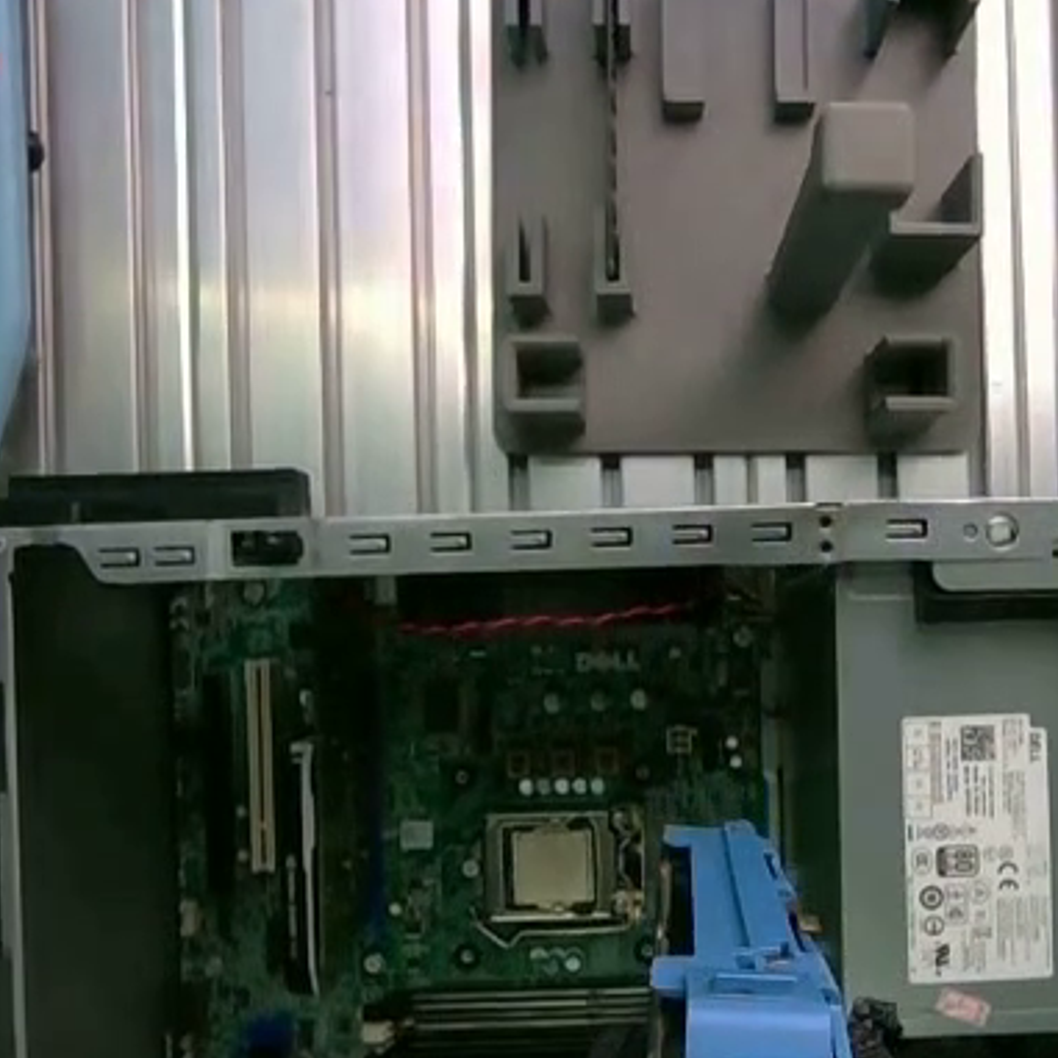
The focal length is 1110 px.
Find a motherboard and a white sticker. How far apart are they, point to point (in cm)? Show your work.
Motherboard: pixel (426, 795), depth ~ 45.6 cm
White sticker: pixel (973, 767), depth ~ 31.9 cm
Difference in the image plane ~ 19.1 cm
Depth difference = 45.6 - 31.9 = 13.7 cm
Distance = sqrt(difference in the image plane**2 + depth difference**2) = sqrt(19.1**2 + 13.7**2) = 23.5 cm
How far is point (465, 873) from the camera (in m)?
0.452
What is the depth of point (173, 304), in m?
0.464
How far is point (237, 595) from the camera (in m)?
0.453
